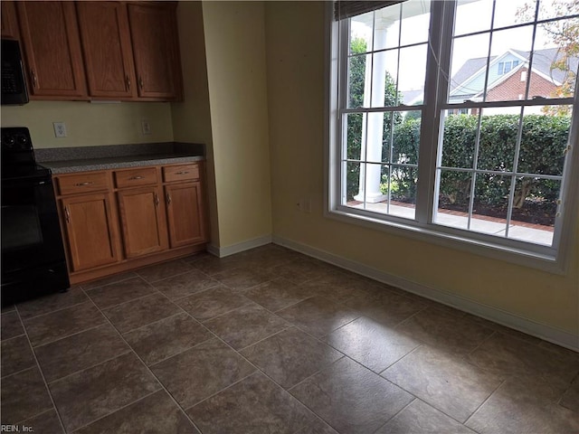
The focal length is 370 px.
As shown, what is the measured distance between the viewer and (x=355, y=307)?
2443 mm

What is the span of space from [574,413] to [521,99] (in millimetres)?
1512

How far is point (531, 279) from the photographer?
2.06 m

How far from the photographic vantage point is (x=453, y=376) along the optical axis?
69.9 inches

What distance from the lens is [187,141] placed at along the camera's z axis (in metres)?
3.47

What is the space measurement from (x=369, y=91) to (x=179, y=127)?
1819mm

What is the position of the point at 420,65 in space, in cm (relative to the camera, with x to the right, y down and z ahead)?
(84, -97, 239)

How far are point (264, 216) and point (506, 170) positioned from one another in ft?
7.10

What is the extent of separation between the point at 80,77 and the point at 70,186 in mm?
893

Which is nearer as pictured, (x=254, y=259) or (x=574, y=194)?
(x=574, y=194)

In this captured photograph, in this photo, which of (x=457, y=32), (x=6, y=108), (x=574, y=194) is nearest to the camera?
(x=574, y=194)

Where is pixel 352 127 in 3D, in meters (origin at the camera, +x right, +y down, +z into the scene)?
(0.49, -0.70, 2.92)

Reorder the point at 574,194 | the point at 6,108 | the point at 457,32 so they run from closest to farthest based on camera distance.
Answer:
the point at 574,194
the point at 457,32
the point at 6,108

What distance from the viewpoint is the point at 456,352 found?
77.0 inches

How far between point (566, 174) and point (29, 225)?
319cm

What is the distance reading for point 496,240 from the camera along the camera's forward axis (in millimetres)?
2201

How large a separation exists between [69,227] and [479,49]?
2.90m

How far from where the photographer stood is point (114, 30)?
9.71 ft

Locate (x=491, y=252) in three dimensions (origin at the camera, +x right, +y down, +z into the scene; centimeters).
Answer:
(117, 21, 217)

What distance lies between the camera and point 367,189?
2.90 metres

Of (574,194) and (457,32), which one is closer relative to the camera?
(574,194)

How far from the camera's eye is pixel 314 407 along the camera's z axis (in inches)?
63.2

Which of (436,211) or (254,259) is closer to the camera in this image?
(436,211)
